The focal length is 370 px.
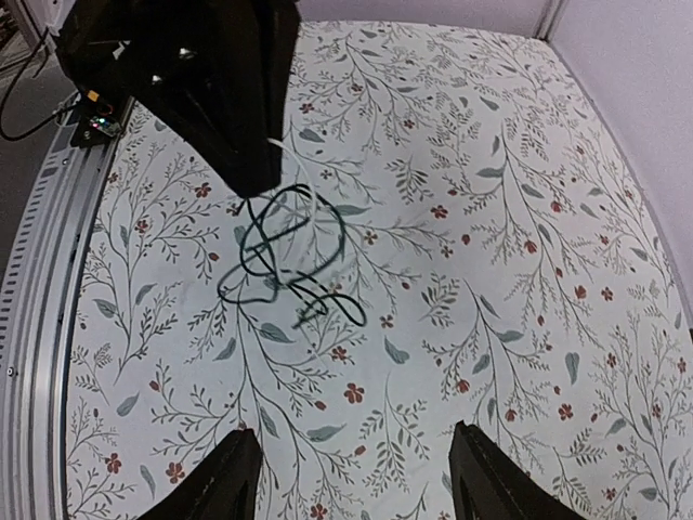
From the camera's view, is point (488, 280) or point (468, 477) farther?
point (488, 280)

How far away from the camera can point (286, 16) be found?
126mm

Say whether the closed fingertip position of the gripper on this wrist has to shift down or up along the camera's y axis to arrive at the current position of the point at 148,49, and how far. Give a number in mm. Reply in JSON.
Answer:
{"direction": "up", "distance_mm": 135}

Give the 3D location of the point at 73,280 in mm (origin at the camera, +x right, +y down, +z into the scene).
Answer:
(-291, 23, 317)

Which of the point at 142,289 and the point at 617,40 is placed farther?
the point at 617,40

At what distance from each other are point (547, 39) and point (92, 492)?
98.5cm

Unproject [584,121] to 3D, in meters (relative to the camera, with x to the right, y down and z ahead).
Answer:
(0.360, -0.208, 0.458)

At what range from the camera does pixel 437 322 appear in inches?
12.55

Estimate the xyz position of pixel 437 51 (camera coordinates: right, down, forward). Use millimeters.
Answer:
(140, -322, 503)

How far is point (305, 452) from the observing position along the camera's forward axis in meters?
0.266

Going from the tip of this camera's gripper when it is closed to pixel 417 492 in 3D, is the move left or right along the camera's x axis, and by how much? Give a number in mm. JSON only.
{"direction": "right", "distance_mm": 55}

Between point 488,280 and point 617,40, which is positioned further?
point 617,40

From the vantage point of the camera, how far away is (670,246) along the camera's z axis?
375mm

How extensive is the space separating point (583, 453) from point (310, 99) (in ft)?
1.635

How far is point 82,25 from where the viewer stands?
9.4 centimetres

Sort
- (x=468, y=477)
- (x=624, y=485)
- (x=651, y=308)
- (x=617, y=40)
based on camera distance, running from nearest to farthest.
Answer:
(x=468, y=477), (x=624, y=485), (x=651, y=308), (x=617, y=40)

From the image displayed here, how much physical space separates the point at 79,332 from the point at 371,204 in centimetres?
32.5

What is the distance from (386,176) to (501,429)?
0.902ft

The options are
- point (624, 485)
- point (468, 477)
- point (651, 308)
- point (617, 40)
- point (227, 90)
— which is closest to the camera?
point (468, 477)

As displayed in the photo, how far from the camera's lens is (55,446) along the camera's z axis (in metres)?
0.243

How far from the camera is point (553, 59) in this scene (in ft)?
1.746

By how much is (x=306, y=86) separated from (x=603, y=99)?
488 mm

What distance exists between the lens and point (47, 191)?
364 mm

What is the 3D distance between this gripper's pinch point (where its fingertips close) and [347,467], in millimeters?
204

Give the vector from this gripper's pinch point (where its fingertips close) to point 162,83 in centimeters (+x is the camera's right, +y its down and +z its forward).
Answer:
(-7.7, -12.4, 3.4)

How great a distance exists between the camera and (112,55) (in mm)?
375

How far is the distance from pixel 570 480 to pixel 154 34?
0.426m
